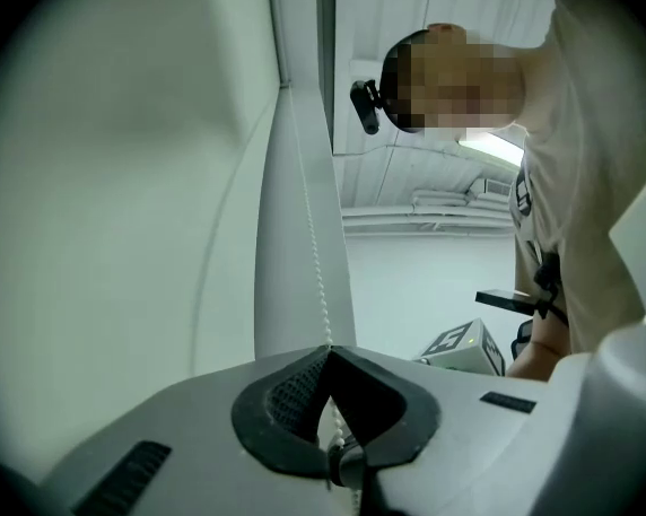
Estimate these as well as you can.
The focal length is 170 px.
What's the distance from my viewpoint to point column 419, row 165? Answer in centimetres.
Estimated at 158.8 centimetres.
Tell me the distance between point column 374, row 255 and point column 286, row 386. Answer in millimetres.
My estimate is 2091 millimetres.
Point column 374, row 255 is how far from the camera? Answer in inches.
It's about 80.9 inches away.
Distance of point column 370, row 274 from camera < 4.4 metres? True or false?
True
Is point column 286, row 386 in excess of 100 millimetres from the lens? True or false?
False
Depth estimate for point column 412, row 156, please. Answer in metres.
That's 1.502 metres.
